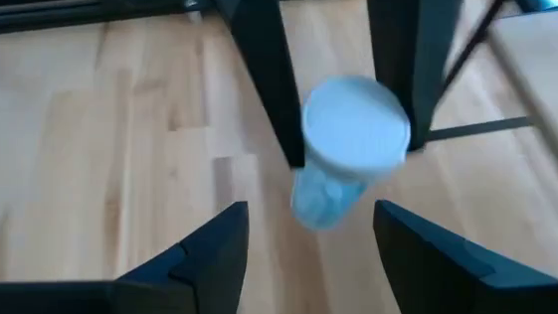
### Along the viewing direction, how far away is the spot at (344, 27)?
40.6 cm

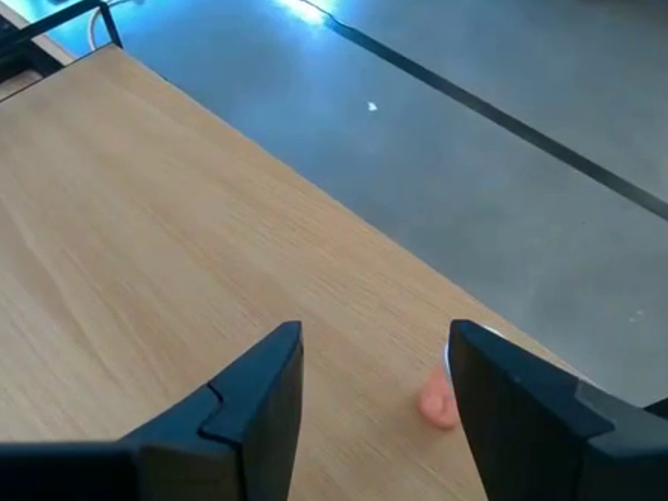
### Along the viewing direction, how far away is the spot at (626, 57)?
203.4 cm

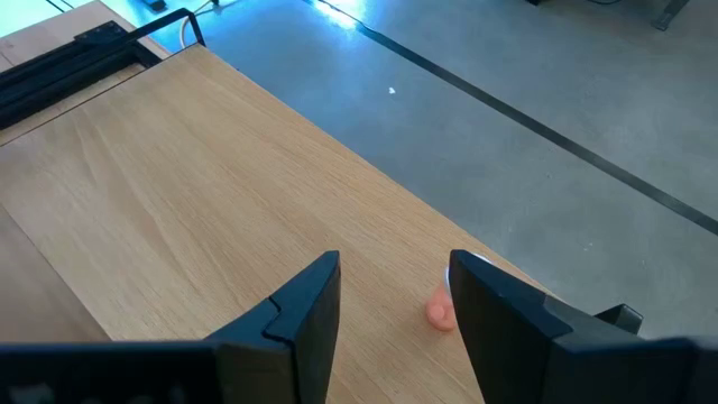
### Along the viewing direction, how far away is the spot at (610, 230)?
141.9 cm

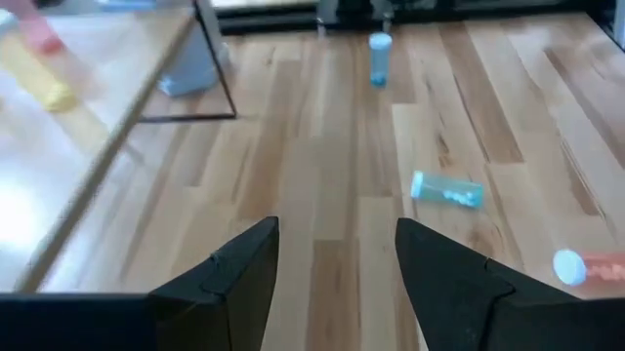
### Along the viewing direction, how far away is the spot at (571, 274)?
24.7 cm

